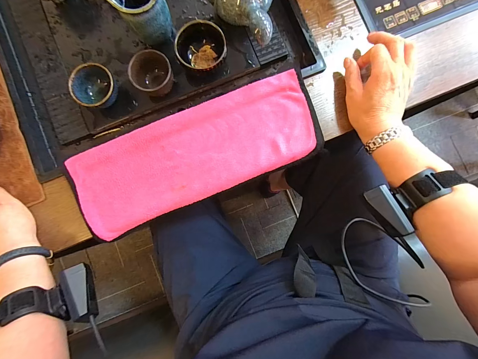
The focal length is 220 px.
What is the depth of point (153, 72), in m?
0.314
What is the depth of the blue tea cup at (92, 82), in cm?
34.1
